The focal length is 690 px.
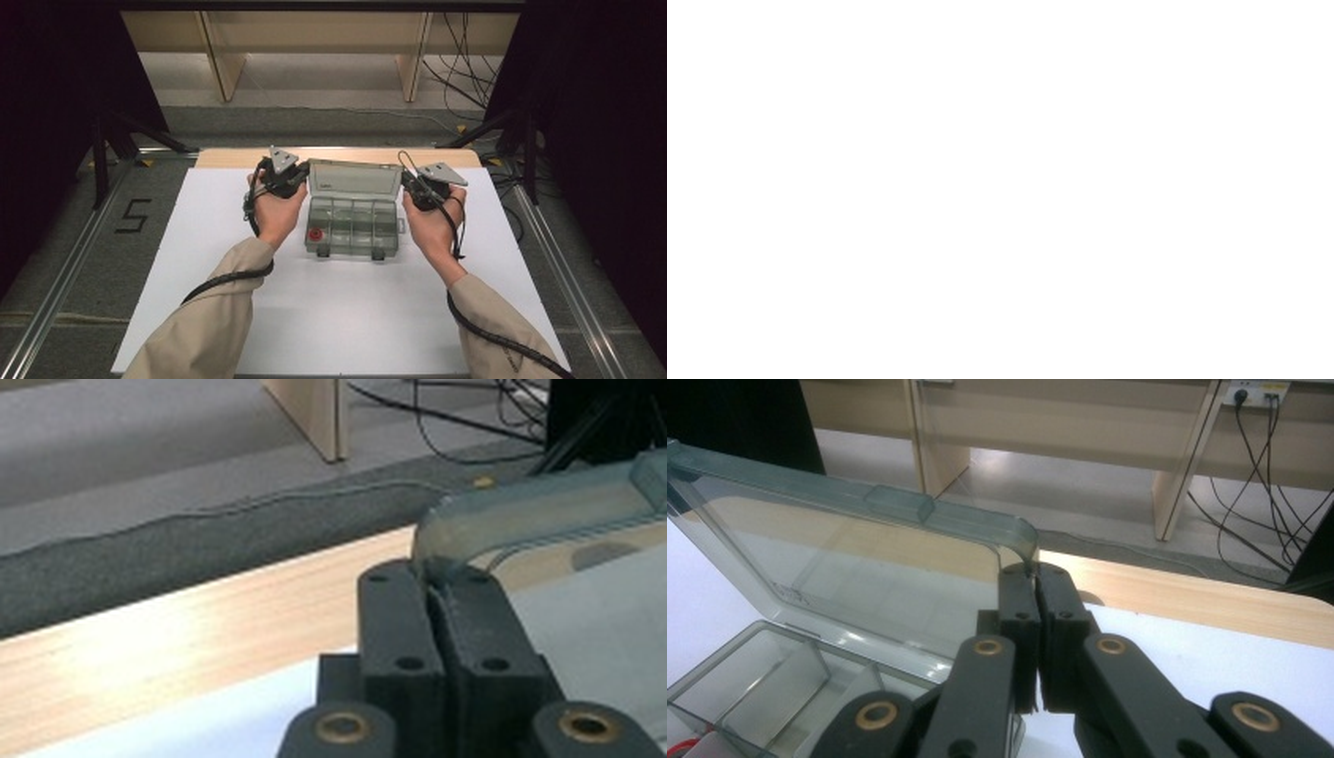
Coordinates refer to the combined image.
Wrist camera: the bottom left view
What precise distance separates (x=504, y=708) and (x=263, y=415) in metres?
2.002

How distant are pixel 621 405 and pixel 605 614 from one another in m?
1.305

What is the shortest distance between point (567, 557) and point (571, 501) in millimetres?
10

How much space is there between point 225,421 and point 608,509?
76.36 inches

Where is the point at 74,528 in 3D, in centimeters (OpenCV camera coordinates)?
(-57.9, -8.9, 156.8)

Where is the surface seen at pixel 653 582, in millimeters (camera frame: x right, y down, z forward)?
(71, 3, 148)

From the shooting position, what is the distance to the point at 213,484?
5.626 feet

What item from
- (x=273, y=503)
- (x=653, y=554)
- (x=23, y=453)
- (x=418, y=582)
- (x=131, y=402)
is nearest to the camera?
(x=418, y=582)

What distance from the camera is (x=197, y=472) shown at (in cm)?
176.3

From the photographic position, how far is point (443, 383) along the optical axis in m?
2.133

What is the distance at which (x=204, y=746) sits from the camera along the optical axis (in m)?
0.271

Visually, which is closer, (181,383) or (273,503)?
(273,503)

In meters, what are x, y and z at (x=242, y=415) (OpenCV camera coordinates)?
(-0.264, -0.447, 2.018)

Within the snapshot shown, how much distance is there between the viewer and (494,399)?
6.630 feet

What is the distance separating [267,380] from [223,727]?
196.6cm

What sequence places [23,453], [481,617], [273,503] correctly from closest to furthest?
[481,617] → [273,503] → [23,453]

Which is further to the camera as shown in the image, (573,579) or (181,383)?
(181,383)

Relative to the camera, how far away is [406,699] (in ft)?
0.263

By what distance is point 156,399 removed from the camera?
2103mm

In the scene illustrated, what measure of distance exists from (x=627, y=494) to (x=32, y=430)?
2070 mm

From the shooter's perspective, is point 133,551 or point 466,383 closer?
point 133,551

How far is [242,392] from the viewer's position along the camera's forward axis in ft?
6.996

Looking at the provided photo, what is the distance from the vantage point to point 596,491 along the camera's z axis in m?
0.124
